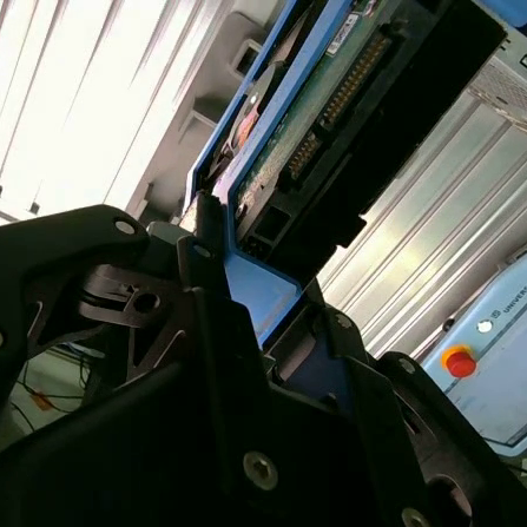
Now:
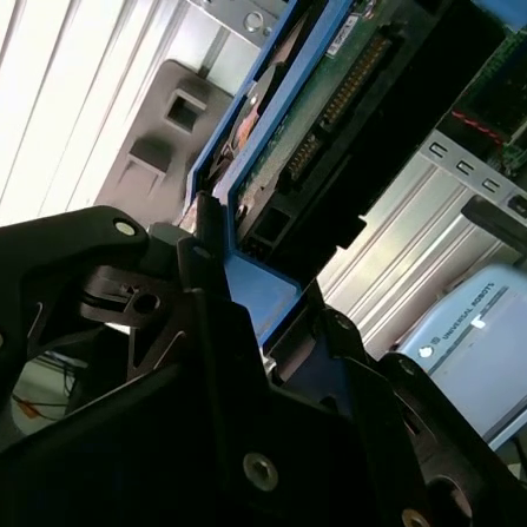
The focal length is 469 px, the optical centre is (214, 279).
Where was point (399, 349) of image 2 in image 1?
[456, 324]
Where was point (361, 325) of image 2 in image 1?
[415, 301]
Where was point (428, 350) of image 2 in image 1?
[487, 325]
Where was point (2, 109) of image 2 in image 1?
[56, 66]
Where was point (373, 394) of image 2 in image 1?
on the gripper
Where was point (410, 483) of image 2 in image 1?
on the gripper
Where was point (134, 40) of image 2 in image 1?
out of view
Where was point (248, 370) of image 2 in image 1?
on the gripper
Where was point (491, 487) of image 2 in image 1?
on the gripper
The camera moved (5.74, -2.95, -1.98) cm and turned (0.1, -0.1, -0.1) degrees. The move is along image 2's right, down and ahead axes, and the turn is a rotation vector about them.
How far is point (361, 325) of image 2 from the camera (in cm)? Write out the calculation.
In image 1: (415, 301)
Lens distortion: small
Corrected for the turn = (415, 301) rotated by (-0.1, 0.1, 0.1) degrees = (416, 302)
Disparity in x = 416 - 361 = 55 px
Pixels from centre = 416 - 214 = 202 px
Depth = (focal length × move right - pixels from centre × move ahead) / disparity = (469 × 5.74 - 202 × (-1.98)) / 55 = (2692.06 - (-399.96)) / 55 = 3092.02 / 55 = 56.2 cm
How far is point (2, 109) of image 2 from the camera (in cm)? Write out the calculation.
In image 1: (56, 66)
Lens distortion: small
Corrected for the turn = (56, 66) rotated by (-0.1, 0.1, 0.1) degrees = (57, 67)
Disparity in x = 57 - 2 = 55 px
Pixels from centre = 57 - 214 = -157 px
Depth = (focal length × move right - pixels from centre × move ahead) / disparity = (469 × 5.74 - (-157) × (-1.98)) / 55 = (2692.06 - 310.86) / 55 = 2381.2 / 55 = 43.3 cm
